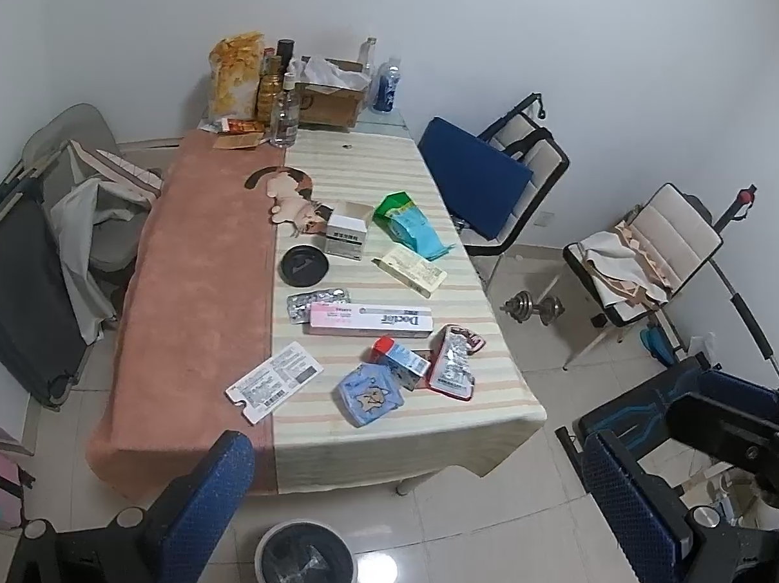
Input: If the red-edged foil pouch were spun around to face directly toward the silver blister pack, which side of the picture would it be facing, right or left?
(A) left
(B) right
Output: A
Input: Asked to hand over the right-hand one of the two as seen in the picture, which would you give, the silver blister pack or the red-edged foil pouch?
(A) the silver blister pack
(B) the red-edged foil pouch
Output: B
